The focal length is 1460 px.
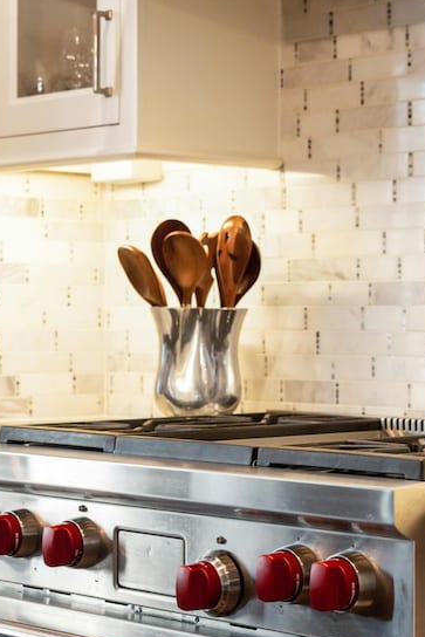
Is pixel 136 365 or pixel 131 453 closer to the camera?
pixel 131 453

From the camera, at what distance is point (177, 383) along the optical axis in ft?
8.15

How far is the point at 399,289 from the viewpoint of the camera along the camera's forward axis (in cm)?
245

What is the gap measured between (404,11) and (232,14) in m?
0.33

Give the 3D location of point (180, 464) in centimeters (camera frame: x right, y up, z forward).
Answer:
(-4, -18, 178)

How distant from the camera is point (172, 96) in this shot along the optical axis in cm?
250

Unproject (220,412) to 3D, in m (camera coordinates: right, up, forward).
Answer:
(0.01, -0.16, 2.48)

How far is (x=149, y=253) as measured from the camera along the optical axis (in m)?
2.92

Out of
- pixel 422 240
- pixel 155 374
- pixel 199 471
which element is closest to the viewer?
pixel 199 471

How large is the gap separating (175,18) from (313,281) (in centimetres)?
52

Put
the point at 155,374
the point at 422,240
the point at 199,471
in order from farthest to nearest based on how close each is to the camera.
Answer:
the point at 155,374 > the point at 422,240 > the point at 199,471

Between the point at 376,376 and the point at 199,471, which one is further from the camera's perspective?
the point at 376,376

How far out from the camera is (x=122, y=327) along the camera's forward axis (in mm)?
2951

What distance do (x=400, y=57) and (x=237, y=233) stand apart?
0.41m

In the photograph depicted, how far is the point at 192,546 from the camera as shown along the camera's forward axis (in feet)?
5.72

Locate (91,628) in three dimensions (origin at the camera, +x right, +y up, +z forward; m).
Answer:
(-0.15, -0.39, 1.85)

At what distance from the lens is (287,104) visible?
8.71ft

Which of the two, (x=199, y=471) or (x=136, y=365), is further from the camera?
(x=136, y=365)

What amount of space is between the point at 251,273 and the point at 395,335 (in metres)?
0.28

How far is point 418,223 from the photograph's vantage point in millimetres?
2420

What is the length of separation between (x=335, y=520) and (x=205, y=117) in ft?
3.79

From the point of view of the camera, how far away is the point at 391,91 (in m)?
2.47

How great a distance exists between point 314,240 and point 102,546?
2.97 feet
